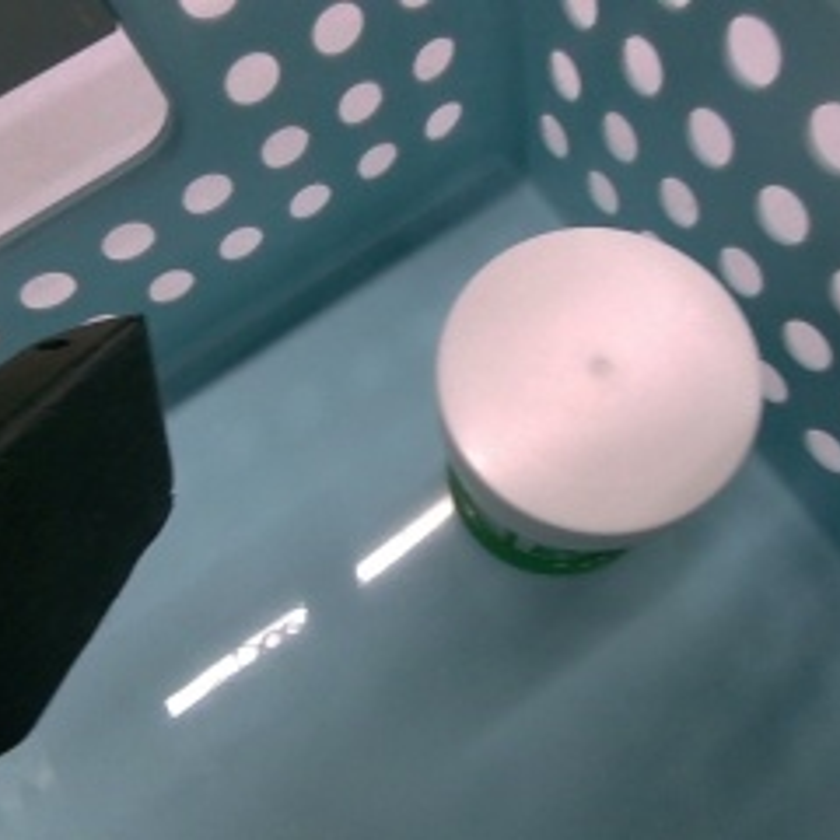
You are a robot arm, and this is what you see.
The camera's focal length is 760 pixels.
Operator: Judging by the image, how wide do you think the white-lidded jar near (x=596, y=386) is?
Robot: Roughly 3.9 centimetres.
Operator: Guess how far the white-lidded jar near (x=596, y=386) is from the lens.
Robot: Roughly 9.3 centimetres.
